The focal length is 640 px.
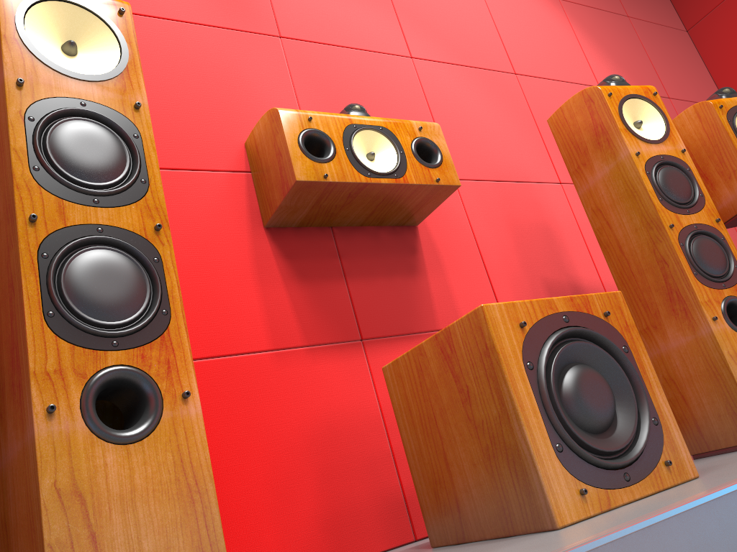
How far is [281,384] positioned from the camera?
1494 millimetres

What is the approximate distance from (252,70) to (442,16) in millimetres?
923

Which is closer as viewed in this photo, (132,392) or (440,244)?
(132,392)

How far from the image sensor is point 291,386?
1.50m

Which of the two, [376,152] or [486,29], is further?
[486,29]

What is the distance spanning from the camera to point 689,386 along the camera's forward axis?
159cm

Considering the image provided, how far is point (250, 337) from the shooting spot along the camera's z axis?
59.4 inches

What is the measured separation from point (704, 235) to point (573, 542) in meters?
1.14

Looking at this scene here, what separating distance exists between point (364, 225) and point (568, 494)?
3.32 feet

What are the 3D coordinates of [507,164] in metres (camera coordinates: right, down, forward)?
(0.49, -0.39, 2.24)

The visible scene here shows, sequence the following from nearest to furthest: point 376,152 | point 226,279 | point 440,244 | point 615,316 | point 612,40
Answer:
point 615,316 < point 226,279 < point 376,152 < point 440,244 < point 612,40

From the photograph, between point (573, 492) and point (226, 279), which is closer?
point (573, 492)

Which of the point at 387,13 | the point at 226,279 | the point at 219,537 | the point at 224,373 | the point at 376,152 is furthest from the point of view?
the point at 387,13

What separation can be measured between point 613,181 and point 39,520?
1553mm

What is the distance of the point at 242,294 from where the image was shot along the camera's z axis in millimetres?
1546

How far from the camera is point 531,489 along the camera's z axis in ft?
3.21

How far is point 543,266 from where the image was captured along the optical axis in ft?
6.90

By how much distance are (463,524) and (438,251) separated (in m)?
0.94

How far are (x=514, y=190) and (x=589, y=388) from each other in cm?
122

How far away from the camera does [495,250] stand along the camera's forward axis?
79.8 inches

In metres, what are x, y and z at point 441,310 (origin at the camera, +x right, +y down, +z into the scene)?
(0.21, 0.10, 1.82)

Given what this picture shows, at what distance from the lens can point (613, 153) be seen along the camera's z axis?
5.66ft

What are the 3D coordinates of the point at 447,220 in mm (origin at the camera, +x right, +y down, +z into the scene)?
(245, -173, 1983)
